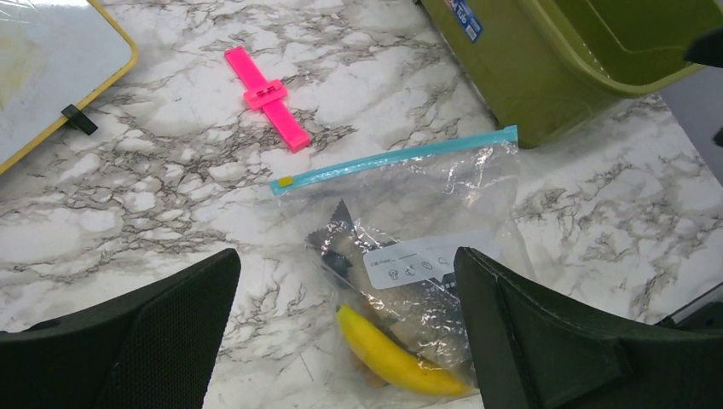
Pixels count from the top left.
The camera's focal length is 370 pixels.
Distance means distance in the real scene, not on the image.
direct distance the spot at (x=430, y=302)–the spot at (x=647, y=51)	51 centimeters.
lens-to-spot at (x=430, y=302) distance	33 centimeters.
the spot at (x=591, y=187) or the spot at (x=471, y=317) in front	The spot at (x=471, y=317).
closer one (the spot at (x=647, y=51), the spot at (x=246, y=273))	The spot at (x=246, y=273).
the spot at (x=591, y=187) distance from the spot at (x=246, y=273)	48 centimeters.
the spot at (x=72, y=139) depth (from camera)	39 centimeters.
